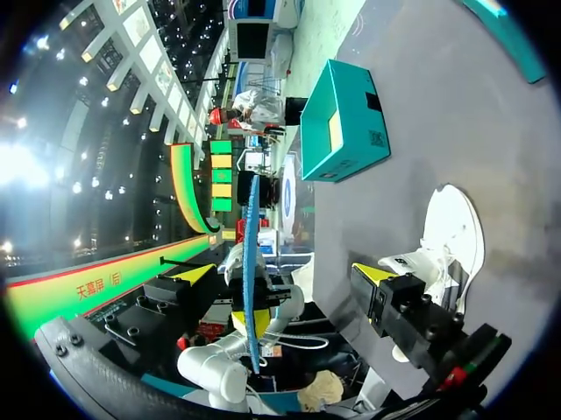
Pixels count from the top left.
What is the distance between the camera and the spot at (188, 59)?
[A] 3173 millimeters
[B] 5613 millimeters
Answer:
B
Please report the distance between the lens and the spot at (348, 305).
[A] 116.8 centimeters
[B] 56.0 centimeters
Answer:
B
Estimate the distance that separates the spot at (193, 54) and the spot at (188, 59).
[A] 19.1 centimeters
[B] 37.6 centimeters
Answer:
B
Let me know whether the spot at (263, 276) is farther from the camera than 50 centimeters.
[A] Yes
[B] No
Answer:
B
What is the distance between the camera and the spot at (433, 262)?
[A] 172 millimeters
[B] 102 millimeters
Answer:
A
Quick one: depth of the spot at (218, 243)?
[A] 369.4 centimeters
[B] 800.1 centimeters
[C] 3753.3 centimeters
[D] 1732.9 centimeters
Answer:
B
